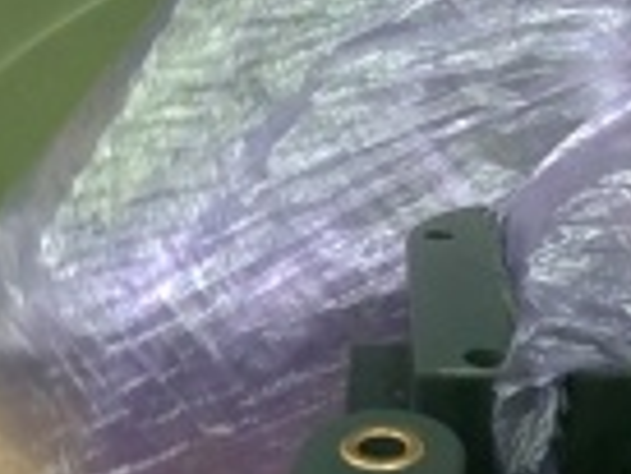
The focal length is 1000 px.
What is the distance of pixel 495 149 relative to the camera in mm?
115

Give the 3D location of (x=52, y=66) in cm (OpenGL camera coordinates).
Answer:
(-7.0, 4.6, -28.0)

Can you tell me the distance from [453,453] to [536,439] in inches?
0.57

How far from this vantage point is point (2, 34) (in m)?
0.269

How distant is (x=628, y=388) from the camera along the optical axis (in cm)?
8.0

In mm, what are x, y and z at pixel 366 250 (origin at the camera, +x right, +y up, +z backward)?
(6, -2, -109)

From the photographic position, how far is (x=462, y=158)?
0.116m

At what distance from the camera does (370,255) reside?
109mm

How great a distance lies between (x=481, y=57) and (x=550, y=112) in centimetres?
1.6

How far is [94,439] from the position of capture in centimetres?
11.1

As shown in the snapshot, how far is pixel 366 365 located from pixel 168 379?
28 millimetres

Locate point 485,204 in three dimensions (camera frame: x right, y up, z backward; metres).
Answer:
(0.019, 0.004, -0.109)

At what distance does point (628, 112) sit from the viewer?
0.109 metres

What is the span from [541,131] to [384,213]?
2.0 cm

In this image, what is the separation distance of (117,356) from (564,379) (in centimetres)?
4.9

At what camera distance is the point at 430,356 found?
0.266 ft

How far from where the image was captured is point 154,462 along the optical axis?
0.110m
